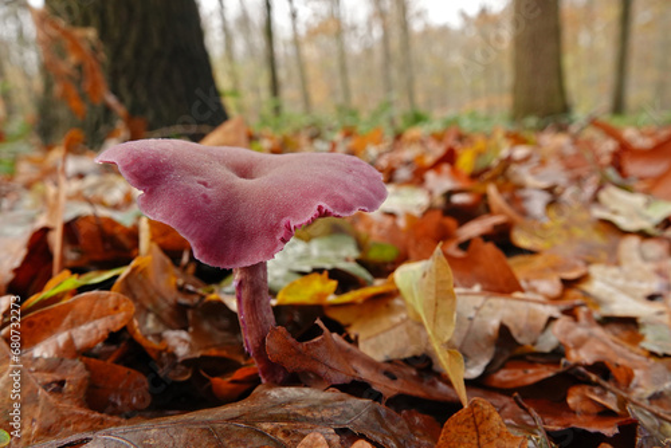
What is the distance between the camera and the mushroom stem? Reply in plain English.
Its depth is about 11.3 cm.
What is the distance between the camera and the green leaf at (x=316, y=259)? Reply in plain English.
Its depth is about 15.5 cm.
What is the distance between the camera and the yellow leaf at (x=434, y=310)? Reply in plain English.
Its depth is about 11.7 cm.
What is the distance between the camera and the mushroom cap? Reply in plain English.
Its depth is about 10.0 cm.
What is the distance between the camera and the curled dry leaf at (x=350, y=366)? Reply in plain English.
Its depth is about 11.5 cm.
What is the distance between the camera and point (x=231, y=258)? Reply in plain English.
Its depth is about 9.4 cm.
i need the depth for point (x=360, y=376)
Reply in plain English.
Somewhere near 11.5 cm.
